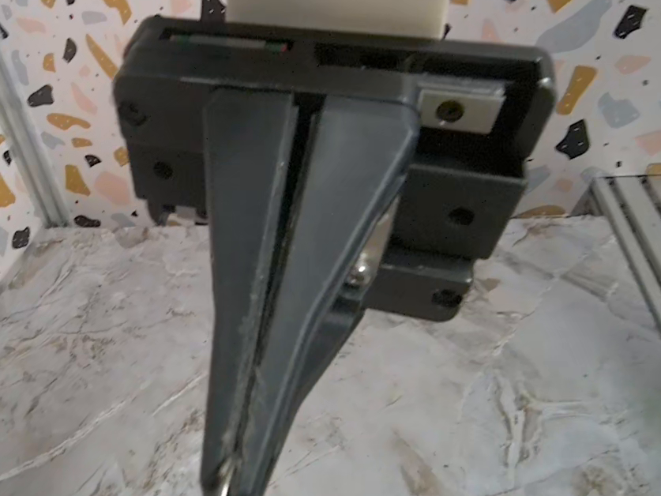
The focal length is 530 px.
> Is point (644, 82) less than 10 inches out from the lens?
No.
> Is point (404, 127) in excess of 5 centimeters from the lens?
Yes.
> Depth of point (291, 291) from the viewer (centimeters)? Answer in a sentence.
The z-distance from the camera to point (291, 291) is 10.4 centimeters.
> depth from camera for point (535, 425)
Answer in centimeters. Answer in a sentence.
The estimated depth of point (535, 425) from the camera is 47.1 centimeters.
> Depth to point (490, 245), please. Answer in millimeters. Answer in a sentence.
From the viewpoint of this photo, point (490, 245) is 156 millimeters away.
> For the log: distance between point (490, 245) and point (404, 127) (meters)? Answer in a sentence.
From point (490, 245) to point (404, 127) it is 0.050 meters.
